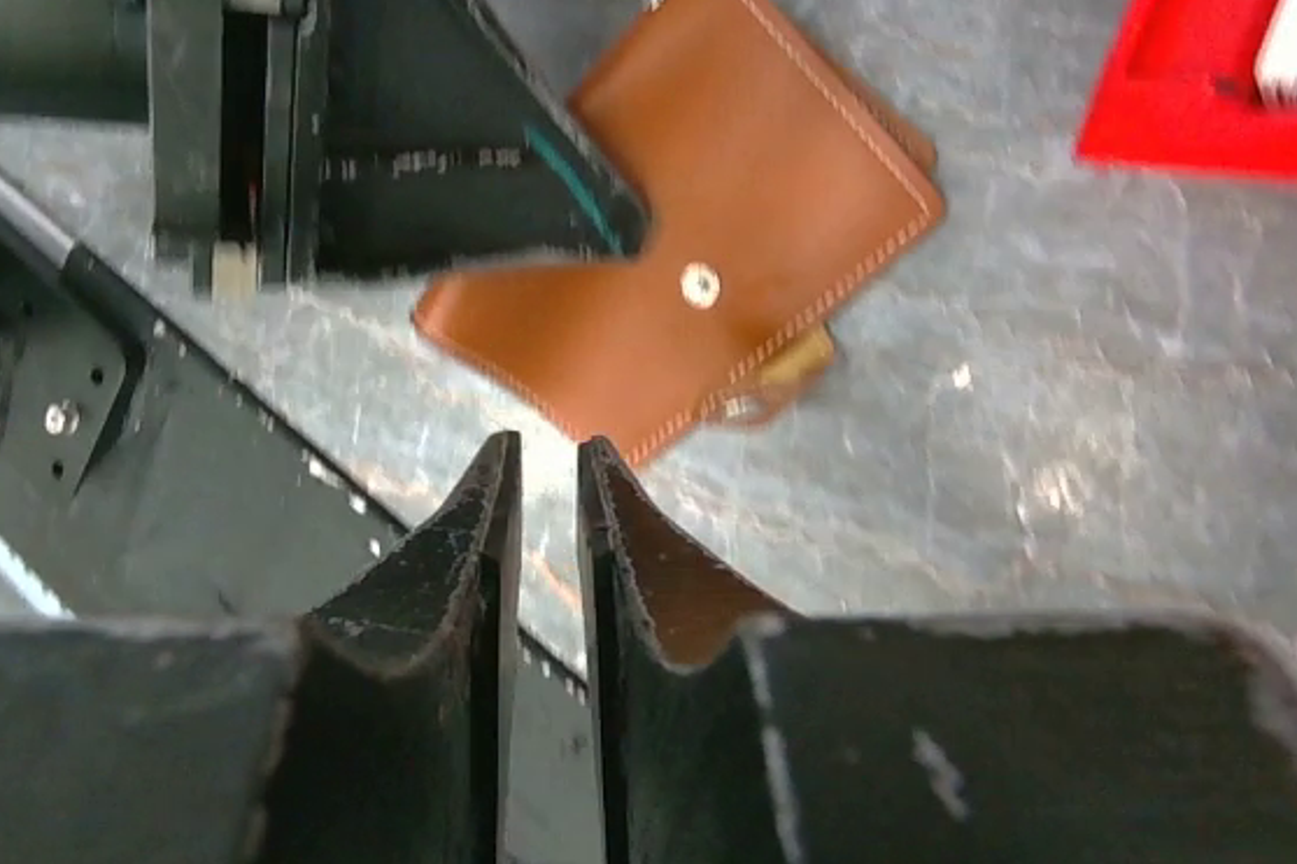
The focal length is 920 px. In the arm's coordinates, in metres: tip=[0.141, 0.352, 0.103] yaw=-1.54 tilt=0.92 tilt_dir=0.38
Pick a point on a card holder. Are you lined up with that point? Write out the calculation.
Card holder: at (727, 243)
Spot straight below the gripper: (683, 410)
Gap right in the picture ≈ 0.013 m
Gap up in the picture ≈ 0.039 m
Picture right, in the arm's axes = (cos(yaw), sin(yaw)) = (cos(-1.54), sin(-1.54)) = (0.031, -1.000)
Picture up, in the arm's axes = (-sin(yaw), cos(yaw)) = (1.000, 0.031)
Move = gap right × picture right + gap up × picture up = 0.013 × (0.031, -1.000) + 0.039 × (1.000, 0.031) = (0.039, -0.012) m
Goal = tip + move = (0.141, 0.352) + (0.039, -0.012) = (0.180, 0.340) m
Length of the move = √(0.039² + (-0.012)²) = 0.041 m
Lined up (within 0.02 m)? 0.041 ≥ 0.02, so no
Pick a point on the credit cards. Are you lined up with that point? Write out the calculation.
Credit cards: at (1286, 45)
Spot straight below the gripper: (683, 410)
Gap right in the picture ≈ 0.107 m
Gap up in the picture ≈ 0.062 m
Picture right, in the arm's axes = (cos(yaw), sin(yaw)) = (cos(-1.54), sin(-1.54)) = (0.031, -1.000)
Picture up, in the arm's axes = (-sin(yaw), cos(yaw)) = (1.000, 0.031)
Move = gap right × picture right + gap up × picture up = 0.107 × (0.031, -1.000) + 0.062 × (1.000, 0.031) = (0.065, -0.105) m
Goal = tip + move = (0.141, 0.352) + (0.065, -0.105) = (0.206, 0.247) m
Length of the move = √(0.065² + (-0.105)²) = 0.123 m
Lined up (within 0.02 m)? 0.123 ≥ 0.02, so no
